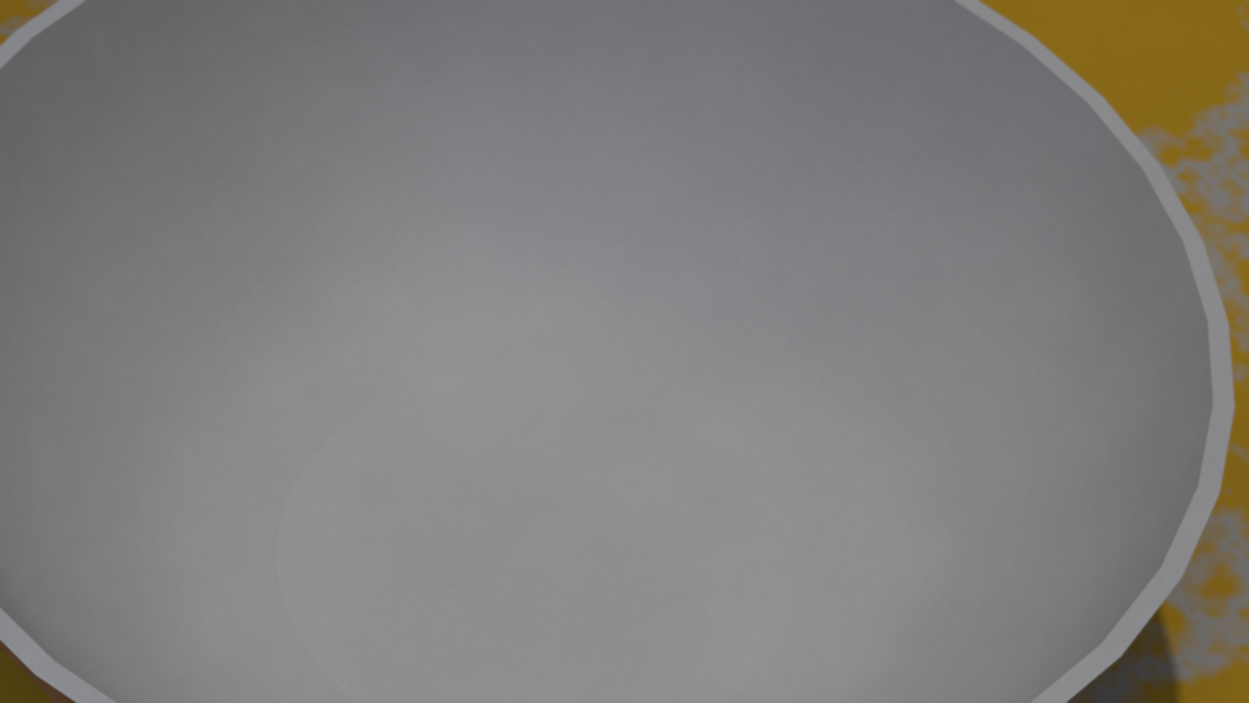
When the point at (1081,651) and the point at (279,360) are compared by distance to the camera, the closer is the point at (1081,651).
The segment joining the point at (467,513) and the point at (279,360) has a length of 4.2 centimetres.
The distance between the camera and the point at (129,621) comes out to 41.4 centimetres.
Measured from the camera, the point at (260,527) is 44.4 centimetres away.
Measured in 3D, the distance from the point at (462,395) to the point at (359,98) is 5.3 centimetres.
